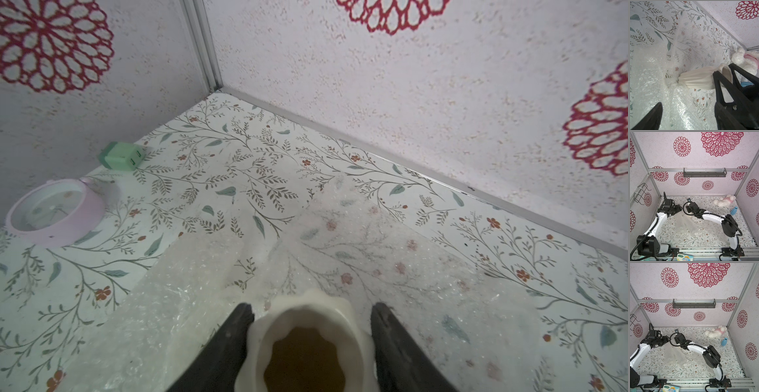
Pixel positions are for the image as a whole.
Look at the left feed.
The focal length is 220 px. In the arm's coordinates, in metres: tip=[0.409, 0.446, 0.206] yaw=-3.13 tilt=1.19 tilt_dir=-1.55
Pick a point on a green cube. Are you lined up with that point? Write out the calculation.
Green cube: pixel (122, 156)
Where the gripper would land if lowered vertically: (312, 317)
Error right in the picture ≈ -0.307 m
Error up in the picture ≈ 0.246 m
Picture right, in the arm's axes = (cos(yaw), sin(yaw)) = (cos(-3.13), sin(-3.13)) = (-1.000, -0.012)
Picture up, in the arm's axes = (-sin(yaw), cos(yaw)) = (0.012, -1.000)
Move = error right × picture right + error up × picture up = -0.307 × (-1.000, -0.012) + 0.246 × (0.012, -1.000) = (0.310, -0.242) m
Goal = tip + move = (0.409, 0.446) + (0.310, -0.242) = (0.719, 0.204) m
Distance to move = √(0.310² + (-0.242)²) = 0.393 m
Lined up (within 0.02 m)? 0.393 ≥ 0.02, so no
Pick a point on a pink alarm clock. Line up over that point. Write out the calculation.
Pink alarm clock: pixel (54, 211)
Where the gripper would land if lowered vertically: (312, 317)
Error right in the picture ≈ -0.346 m
Error up in the picture ≈ 0.148 m
Picture right, in the arm's axes = (cos(yaw), sin(yaw)) = (cos(-3.13), sin(-3.13)) = (-1.000, -0.012)
Picture up, in the arm's axes = (-sin(yaw), cos(yaw)) = (0.012, -1.000)
Move = error right × picture right + error up × picture up = -0.346 × (-1.000, -0.012) + 0.148 × (0.012, -1.000) = (0.348, -0.144) m
Goal = tip + move = (0.409, 0.446) + (0.348, -0.144) = (0.757, 0.302) m
Distance to move = √(0.348² + (-0.144)²) = 0.377 m
Lined up to begin with (within 0.02 m)? 0.377 ≥ 0.02, so no
